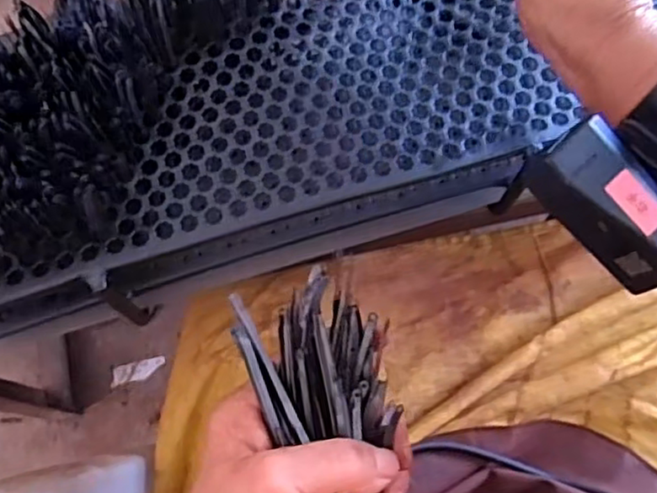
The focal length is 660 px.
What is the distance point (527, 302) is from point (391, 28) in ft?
0.676

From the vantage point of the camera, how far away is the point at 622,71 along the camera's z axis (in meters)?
0.256

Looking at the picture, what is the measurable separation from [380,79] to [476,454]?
22.1 cm

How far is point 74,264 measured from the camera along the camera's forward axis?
11.80 inches

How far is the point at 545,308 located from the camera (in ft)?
1.465

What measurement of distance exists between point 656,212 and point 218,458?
193 mm

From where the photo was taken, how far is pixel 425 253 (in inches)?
18.61

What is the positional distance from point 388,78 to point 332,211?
73 mm

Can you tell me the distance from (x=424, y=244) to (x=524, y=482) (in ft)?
0.570

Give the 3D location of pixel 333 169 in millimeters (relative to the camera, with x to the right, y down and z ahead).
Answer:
(2, -36, 314)

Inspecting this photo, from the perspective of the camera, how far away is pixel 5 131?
28.7 centimetres

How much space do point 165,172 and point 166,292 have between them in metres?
0.077

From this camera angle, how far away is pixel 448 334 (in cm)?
42.8

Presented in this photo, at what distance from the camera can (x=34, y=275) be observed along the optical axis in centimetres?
30.0

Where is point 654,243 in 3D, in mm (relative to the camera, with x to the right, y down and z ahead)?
(119, -1, 242)

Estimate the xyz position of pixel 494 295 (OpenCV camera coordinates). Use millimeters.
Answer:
(112, 33, 445)

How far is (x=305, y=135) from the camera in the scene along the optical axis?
32.0 cm

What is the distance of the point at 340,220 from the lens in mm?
340
